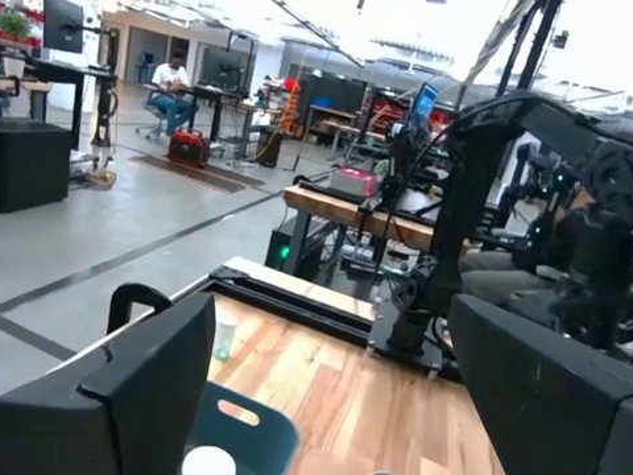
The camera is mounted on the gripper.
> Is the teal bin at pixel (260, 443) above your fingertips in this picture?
no
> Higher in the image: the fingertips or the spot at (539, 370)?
the fingertips
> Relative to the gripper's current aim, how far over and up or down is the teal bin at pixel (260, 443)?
left 5.4 centimeters, down 28.9 centimeters
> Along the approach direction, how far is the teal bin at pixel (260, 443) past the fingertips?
24.2 centimeters
